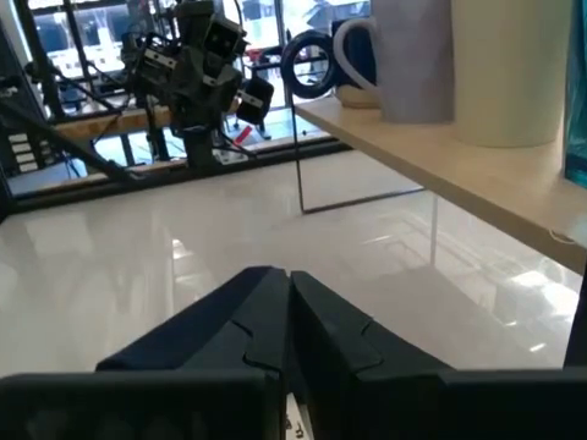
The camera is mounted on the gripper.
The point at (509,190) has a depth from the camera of 7.9 inches.
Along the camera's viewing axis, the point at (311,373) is 3.4 inches out.
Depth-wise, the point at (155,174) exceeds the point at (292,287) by 25.0 inches.
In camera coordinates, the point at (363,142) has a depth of 12.2 inches.
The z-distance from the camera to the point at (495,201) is 7.6 inches.
